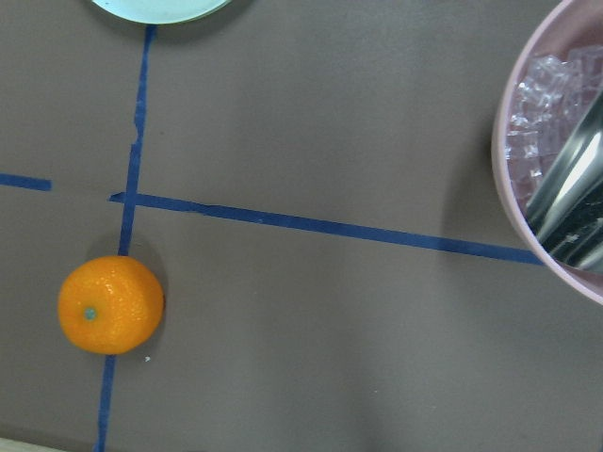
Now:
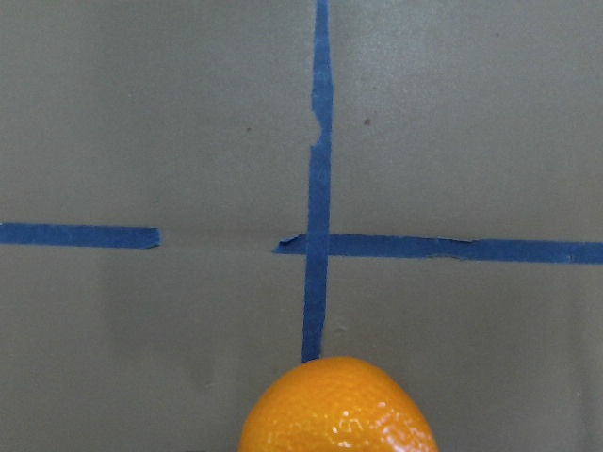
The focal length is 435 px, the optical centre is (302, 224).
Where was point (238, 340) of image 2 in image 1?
[86, 244]
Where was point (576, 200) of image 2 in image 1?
[269, 189]
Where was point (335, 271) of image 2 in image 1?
[138, 213]
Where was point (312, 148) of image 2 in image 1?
[131, 145]
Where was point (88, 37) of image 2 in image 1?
[18, 69]
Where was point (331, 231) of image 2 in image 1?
[137, 192]
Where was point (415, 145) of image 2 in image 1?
[186, 149]
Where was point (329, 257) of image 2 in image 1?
[135, 206]
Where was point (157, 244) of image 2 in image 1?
[49, 189]
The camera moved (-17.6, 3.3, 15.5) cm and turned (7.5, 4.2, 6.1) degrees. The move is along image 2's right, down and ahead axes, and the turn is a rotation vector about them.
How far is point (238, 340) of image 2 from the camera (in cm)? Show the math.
Same point in image 1: (86, 244)
Lens distortion: small
Without the rotation = (86, 244) rotated by (-7.5, -4.2, -6.1) degrees = (47, 330)
Parallax in x = 47 - 238 = -191 px
Pixels from centre = 47 - 302 = -255 px
Depth = (focal length * move right - pixels from centre * move ahead) / parallax = (435 * (-17.6) - (-255) * 15.5) / (-191) = (-7656 - (-3952.5)) / (-191) = -3703.5 / (-191) = 19.4 cm
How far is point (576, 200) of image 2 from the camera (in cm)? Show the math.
Same point in image 1: (269, 189)
Lens distortion: small
Without the rotation = (269, 189) rotated by (-7.5, -4.2, -6.1) degrees = (236, 251)
Parallax in x = 236 - 576 = -340 px
Pixels from centre = 236 - 302 = -66 px
Depth = (focal length * move right - pixels from centre * move ahead) / parallax = (435 * (-17.6) - (-66) * 15.5) / (-340) = (-7656 - (-1023)) / (-340) = -6633 / (-340) = 19.5 cm
